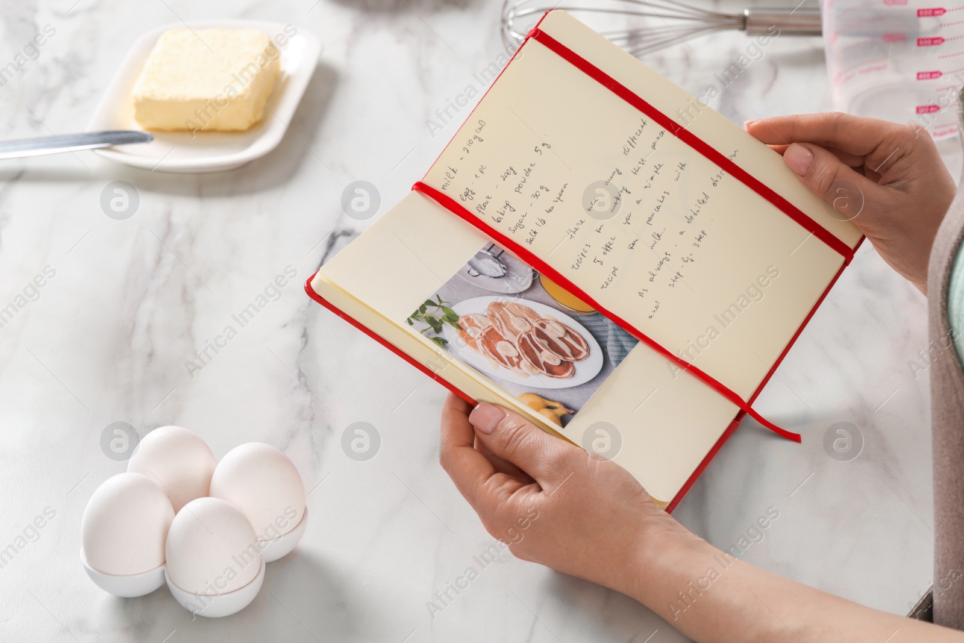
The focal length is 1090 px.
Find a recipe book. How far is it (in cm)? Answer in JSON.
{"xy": [599, 260], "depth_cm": 56.2}
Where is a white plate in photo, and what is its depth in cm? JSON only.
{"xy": [206, 141], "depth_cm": 73.1}
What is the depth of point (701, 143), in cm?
57.8
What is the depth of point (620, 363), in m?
0.550
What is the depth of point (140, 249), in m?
0.679
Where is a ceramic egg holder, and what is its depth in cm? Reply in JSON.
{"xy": [202, 599], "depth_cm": 49.2}
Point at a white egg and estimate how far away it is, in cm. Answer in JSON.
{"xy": [125, 525], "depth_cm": 48.0}
